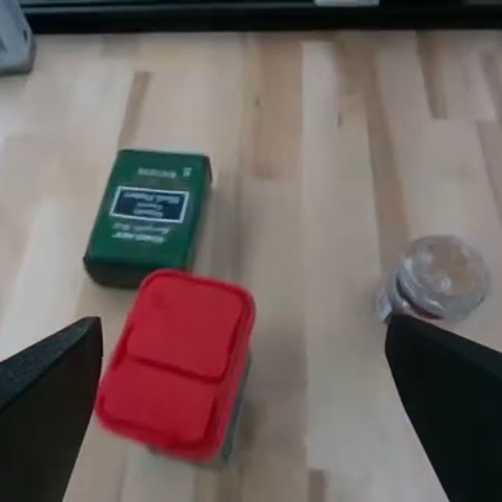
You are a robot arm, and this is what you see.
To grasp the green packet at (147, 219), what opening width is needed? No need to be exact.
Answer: I'd say 6 cm.
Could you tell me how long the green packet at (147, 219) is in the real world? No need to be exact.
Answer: I make the green packet at (147, 219) about 8 cm.
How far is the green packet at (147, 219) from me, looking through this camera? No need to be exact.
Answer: I'd say 25 cm.
